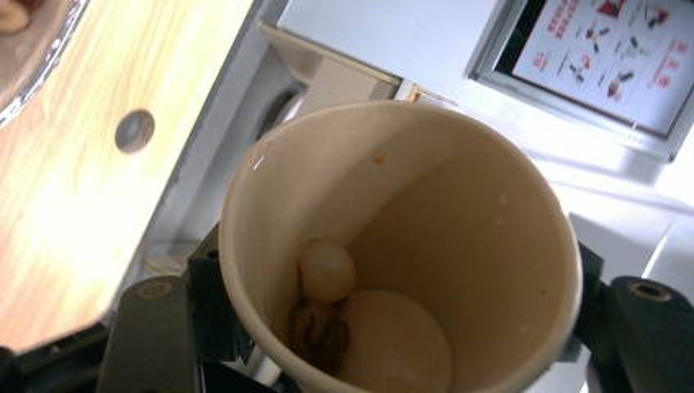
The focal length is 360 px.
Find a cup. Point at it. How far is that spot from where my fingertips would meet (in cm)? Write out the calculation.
Where the fingertips would meet: at (374, 217), depth ≈ 11.2 cm
Cup: at (388, 177), depth ≈ 11.5 cm
Ahead = object depth − fingertip depth = 11.5 − 11.2 = 0.3 cm
Right of the fingertips ≈ 0.5 cm
Down from the fingertips ≈ -1.3 cm
Straight-line distance = √(ahead² + right² + down²) = √(0.3² + 0.5² + (-1.3)²) = 1.4 cm
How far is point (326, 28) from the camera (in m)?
1.49
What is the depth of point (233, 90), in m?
1.58
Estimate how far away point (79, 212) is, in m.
0.34
